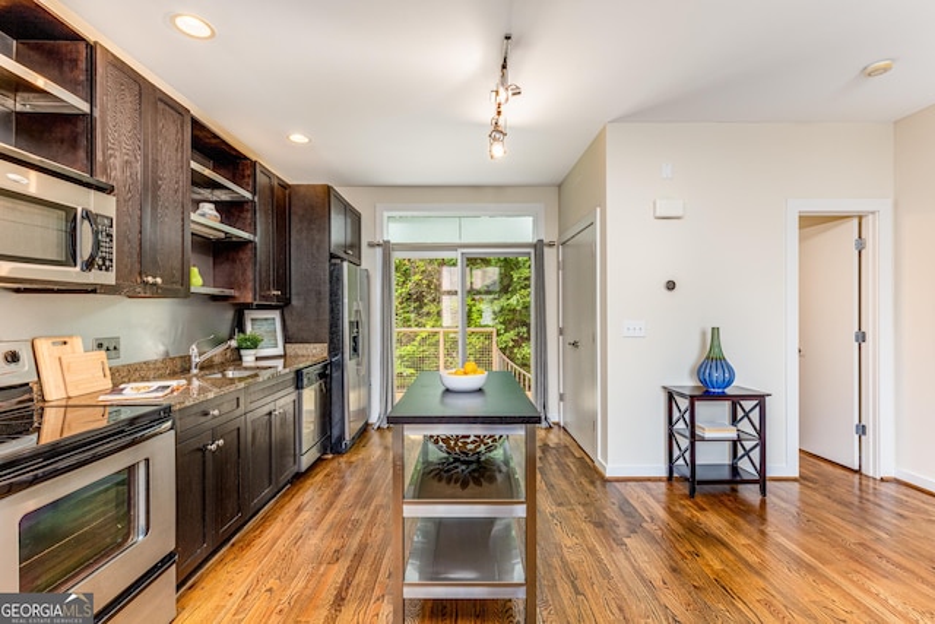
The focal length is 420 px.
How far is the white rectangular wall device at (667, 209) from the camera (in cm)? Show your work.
Edge pixels: (653, 209), (684, 209)
Actual span ≈ 23.8 cm
Apparent span = 684 − 653 = 31 px
Depth = focal length × actual span ÷ apparent span = 420 × 23.8 ÷ 31 = 322.5 cm
